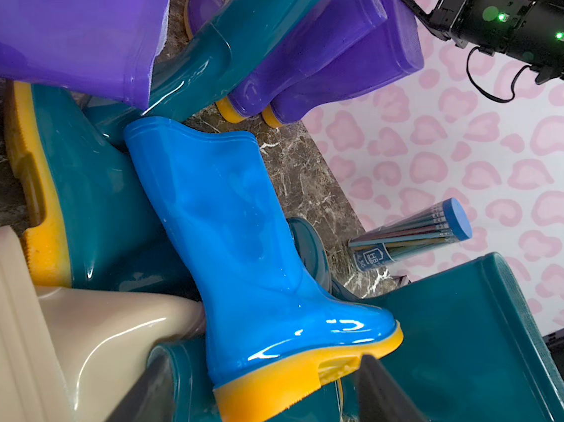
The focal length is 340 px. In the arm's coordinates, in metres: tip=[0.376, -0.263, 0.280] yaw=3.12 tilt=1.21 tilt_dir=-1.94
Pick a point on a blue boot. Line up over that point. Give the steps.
Blue boot: at (289, 338)
Where the gripper would land: (77, 400)
Gap right in the picture ≈ 0.126 m
Gap up in the picture ≈ 0.042 m
Picture right, in the arm's axes = (cos(yaw), sin(yaw)) = (cos(3.12), sin(3.12)) = (-1.000, 0.022)
Picture up, in the arm's axes = (-sin(yaw), cos(yaw)) = (-0.022, -1.000)
Move = gap right * picture right + gap up * picture up = 0.126 * (-1.000, 0.022) + 0.042 * (-0.022, -1.000) = (-0.127, -0.039) m
Goal = tip + move = (0.376, -0.263) + (-0.127, -0.039) = (0.249, -0.302) m
Length of the move = sqrt((-0.127)^2 + (-0.039)^2) = 0.133 m
Lined up to begin with (within 0.02 m)? 0.133 >= 0.02, so no
